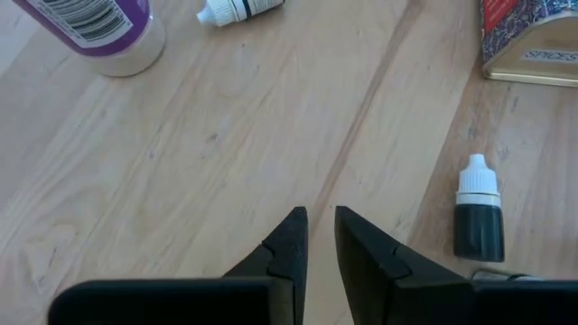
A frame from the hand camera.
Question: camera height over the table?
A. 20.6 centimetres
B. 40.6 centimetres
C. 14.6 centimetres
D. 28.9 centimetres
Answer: C.

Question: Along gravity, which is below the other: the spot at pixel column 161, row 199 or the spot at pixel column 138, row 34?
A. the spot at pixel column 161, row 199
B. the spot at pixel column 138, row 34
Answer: A.

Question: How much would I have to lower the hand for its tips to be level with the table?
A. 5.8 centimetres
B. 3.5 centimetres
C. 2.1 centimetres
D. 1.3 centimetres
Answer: B.

